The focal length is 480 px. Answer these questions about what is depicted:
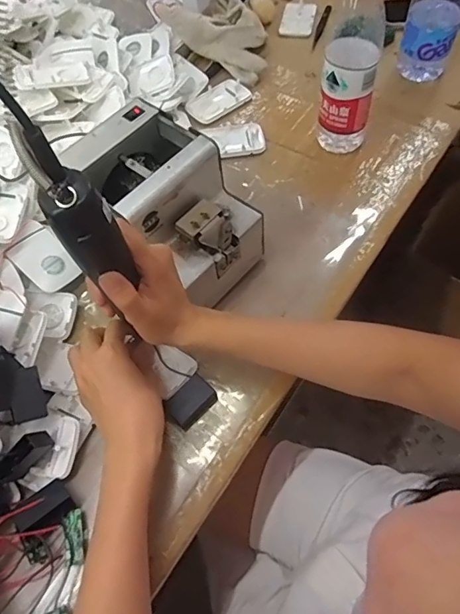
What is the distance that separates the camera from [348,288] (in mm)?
561

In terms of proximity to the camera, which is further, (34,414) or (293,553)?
(293,553)

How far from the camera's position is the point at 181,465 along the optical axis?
0.464m

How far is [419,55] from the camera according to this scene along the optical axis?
0.677 metres

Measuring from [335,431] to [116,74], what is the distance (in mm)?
981

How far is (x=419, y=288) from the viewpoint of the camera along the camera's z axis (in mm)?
1018

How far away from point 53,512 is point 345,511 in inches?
13.25

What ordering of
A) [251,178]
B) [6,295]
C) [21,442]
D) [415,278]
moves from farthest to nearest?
[415,278], [251,178], [6,295], [21,442]

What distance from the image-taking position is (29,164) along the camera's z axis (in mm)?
281

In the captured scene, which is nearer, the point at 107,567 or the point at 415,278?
the point at 107,567

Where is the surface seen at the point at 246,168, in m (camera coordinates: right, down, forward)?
(0.023, -0.192, 0.658)

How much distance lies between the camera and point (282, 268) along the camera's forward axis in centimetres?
57.9

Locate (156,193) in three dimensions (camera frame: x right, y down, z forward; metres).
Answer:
(-0.069, -0.106, 0.444)

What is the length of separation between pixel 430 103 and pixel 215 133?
0.320 meters

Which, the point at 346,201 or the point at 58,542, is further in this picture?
the point at 346,201

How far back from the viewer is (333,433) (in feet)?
4.133

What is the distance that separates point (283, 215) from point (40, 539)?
434mm

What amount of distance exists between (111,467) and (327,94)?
48.8cm

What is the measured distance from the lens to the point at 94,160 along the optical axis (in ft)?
1.640

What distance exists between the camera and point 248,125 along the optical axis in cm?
68.5

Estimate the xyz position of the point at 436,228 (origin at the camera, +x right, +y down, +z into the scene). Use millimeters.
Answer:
(552, -210, 1271)

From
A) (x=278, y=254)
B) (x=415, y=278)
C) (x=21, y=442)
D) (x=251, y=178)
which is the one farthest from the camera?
(x=415, y=278)

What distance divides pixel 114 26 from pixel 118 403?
0.649 metres
